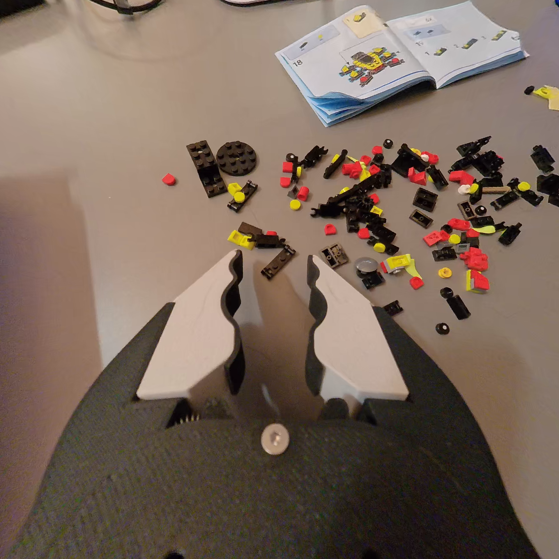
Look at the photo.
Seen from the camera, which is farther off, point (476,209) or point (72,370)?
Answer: point (476,209)
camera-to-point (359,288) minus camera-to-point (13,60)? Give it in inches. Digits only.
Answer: -1.5
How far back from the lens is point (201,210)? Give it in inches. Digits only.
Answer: 6.9
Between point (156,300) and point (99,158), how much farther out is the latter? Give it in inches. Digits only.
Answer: 1.1
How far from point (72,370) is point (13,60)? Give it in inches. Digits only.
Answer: 10.9
